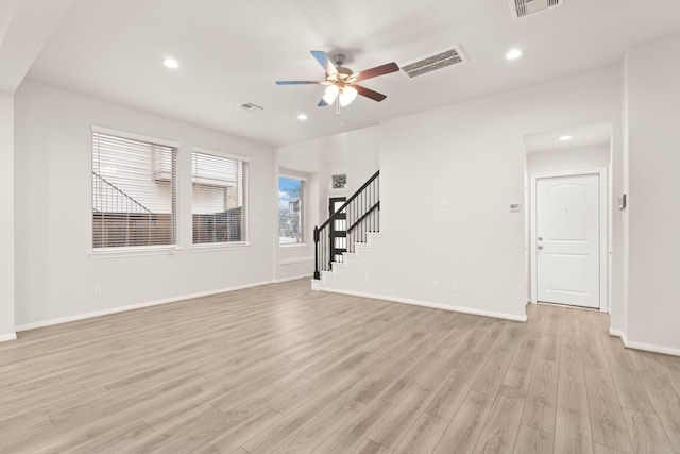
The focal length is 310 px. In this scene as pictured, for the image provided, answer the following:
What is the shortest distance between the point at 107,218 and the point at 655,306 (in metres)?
6.90

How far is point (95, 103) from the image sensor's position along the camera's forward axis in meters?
4.49

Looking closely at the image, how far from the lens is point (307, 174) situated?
9.22m

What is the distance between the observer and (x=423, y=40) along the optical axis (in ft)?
10.1

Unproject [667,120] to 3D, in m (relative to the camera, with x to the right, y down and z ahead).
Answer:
(3.27, -1.06, 3.13)

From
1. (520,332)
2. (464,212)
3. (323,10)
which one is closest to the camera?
(323,10)

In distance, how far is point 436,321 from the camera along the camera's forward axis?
421 cm

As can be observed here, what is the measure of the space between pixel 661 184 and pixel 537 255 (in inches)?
92.0

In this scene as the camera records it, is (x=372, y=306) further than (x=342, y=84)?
Yes

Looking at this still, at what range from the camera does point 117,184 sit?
15.7ft

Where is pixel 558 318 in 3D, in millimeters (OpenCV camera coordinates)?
(3062, 1281, 4398)

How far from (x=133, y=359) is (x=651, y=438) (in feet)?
13.1

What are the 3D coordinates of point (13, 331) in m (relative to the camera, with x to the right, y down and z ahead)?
(-3.75, 1.20, 3.60)

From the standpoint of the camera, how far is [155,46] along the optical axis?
3.18 meters

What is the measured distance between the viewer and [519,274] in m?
4.25

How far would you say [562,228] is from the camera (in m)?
5.11

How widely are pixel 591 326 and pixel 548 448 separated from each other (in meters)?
2.98

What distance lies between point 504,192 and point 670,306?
6.68 feet

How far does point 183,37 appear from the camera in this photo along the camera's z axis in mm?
3039

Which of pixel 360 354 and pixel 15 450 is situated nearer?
pixel 15 450

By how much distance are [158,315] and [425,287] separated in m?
4.03

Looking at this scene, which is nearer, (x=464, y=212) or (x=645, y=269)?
(x=645, y=269)

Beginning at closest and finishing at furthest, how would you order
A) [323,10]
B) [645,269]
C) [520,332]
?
[323,10] < [645,269] < [520,332]
